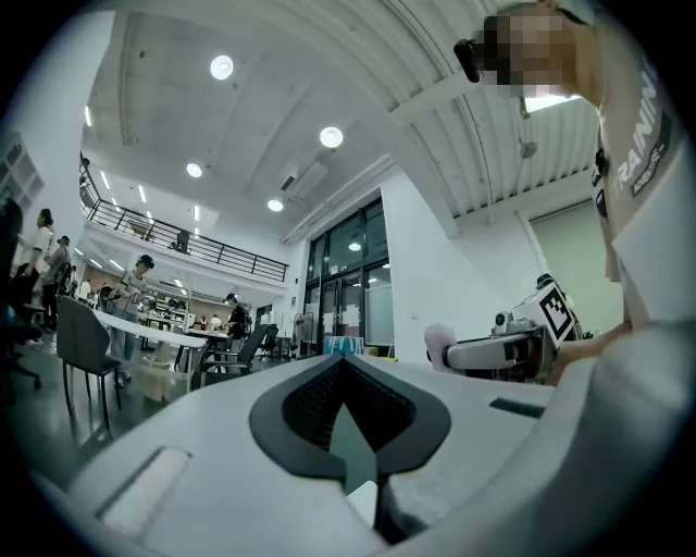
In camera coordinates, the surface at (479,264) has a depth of 78.8 in.
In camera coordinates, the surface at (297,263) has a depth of 237.9 in.
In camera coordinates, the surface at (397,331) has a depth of 105.1 in.
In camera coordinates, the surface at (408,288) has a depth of 107.9 in.
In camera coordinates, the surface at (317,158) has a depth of 164.7 in.
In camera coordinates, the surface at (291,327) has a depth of 202.5 in.
